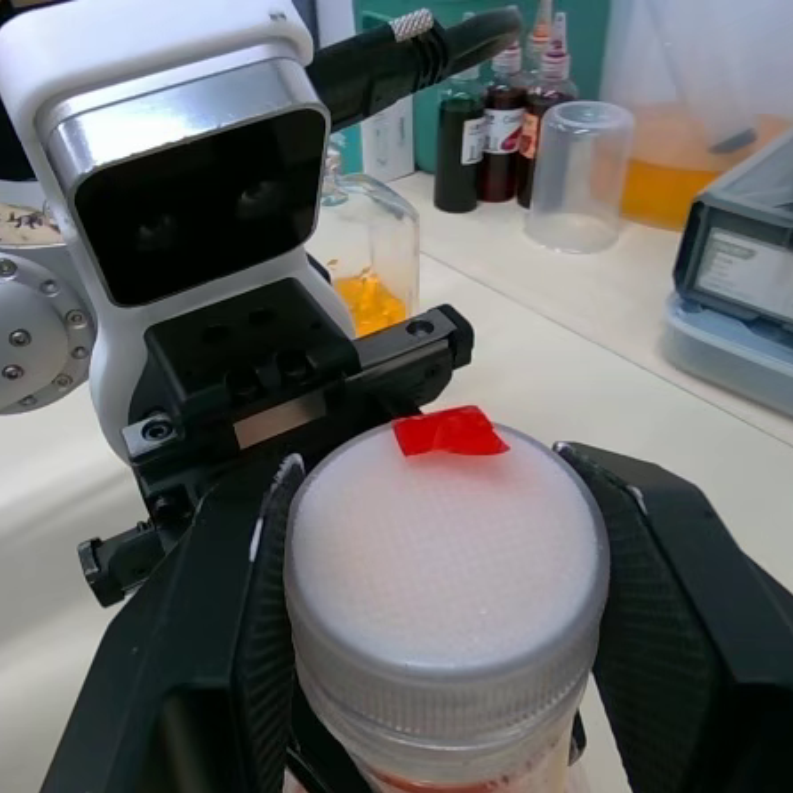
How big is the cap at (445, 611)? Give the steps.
True span ≈ 3.9 cm
Opposite edges: (443, 781), (448, 454)
Span in pixels = √((448 − 443)² + (781 − 454)²) = 327 px
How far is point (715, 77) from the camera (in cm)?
46.7
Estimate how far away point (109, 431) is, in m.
0.14
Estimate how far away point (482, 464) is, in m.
0.09
